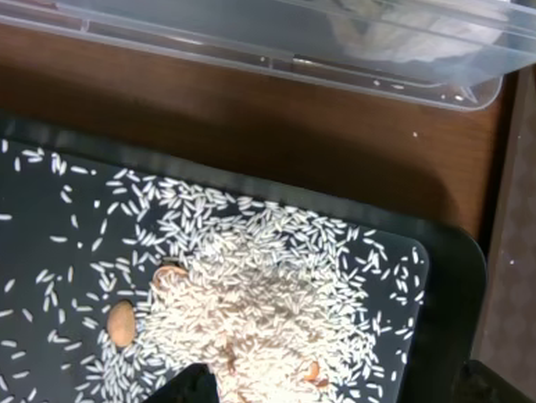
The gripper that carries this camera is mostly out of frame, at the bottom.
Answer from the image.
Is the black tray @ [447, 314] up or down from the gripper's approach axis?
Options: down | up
down
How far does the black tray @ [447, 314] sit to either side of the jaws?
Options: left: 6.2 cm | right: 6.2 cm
right: 6.2 cm
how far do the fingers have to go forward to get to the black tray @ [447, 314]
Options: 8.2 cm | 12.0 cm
12.0 cm
